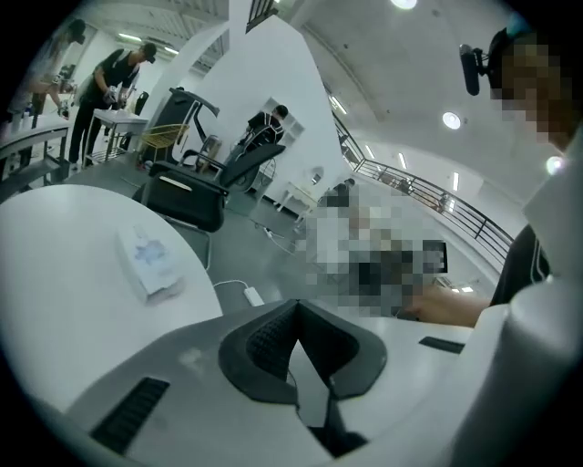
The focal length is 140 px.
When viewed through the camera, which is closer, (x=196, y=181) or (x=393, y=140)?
(x=196, y=181)

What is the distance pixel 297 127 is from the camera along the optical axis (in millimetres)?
2546

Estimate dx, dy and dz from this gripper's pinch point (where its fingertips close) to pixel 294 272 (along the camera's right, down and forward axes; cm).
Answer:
(-1.0, 43.8, 156.7)

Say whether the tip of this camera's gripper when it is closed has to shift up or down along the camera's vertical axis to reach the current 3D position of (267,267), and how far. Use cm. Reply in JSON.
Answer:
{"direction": "down", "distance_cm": 31.2}

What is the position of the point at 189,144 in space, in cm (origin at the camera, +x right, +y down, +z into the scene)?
(-132.6, -110.7, 130.4)

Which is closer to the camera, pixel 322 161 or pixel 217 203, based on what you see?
pixel 217 203

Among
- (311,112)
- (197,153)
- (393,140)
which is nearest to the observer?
(197,153)

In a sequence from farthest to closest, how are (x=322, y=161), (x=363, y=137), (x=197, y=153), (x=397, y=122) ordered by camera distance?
(x=363, y=137)
(x=397, y=122)
(x=322, y=161)
(x=197, y=153)

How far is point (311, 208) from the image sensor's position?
3740 millimetres

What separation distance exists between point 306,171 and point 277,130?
1.94 m

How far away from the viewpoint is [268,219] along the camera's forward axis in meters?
2.54

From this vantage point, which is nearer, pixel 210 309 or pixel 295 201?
pixel 210 309

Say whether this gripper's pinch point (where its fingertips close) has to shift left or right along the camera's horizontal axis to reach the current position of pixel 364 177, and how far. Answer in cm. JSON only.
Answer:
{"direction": "right", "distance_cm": 284.2}

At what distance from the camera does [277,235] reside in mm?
2206

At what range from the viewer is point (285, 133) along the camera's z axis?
2.59m

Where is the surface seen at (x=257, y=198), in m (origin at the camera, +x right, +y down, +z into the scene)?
(-0.835, -0.768, 2.972)

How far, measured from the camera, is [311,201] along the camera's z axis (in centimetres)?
351.6

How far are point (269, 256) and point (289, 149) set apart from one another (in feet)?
8.23

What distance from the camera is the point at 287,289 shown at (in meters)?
1.32

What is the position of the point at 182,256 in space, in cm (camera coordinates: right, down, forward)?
(-18.0, 3.9, 18.5)

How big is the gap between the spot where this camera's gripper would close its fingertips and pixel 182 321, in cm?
15.6

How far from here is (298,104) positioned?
2289mm

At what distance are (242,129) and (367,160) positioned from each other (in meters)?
5.67

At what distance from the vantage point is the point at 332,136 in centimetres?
300.7

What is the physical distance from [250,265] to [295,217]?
2.91 metres

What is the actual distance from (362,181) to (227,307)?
19.867 feet

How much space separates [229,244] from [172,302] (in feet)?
4.15
